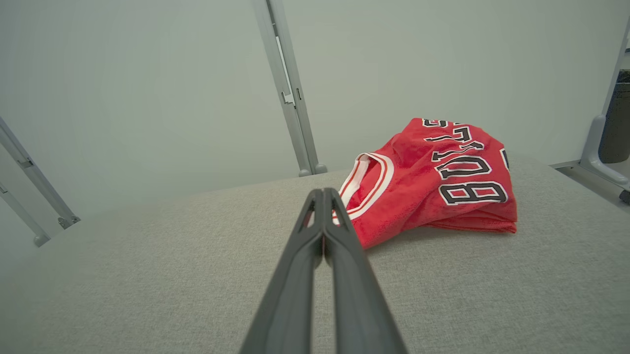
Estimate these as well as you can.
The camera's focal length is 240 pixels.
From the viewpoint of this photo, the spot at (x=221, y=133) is 75.5 cm away.
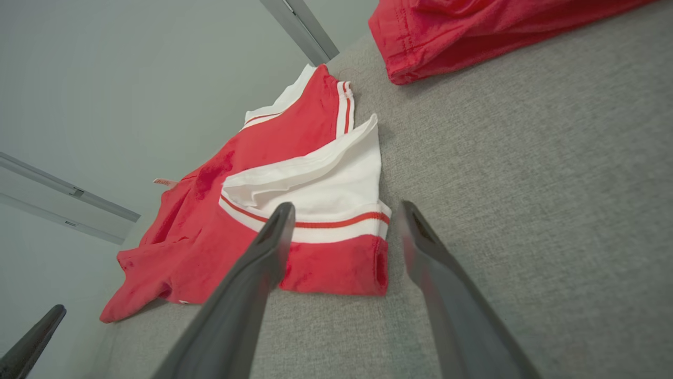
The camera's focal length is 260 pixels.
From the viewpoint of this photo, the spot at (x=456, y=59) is 15.6 cm away.
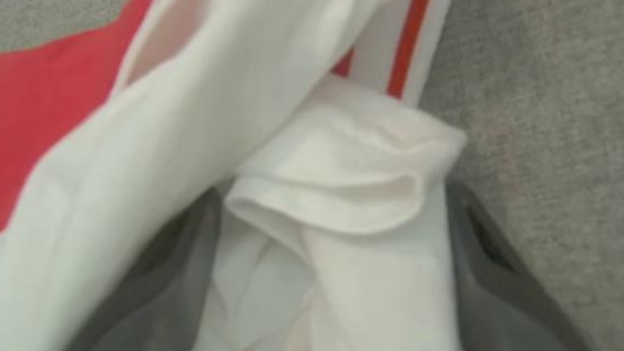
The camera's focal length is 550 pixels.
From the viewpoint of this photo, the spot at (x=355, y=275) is 8.2 cm away.
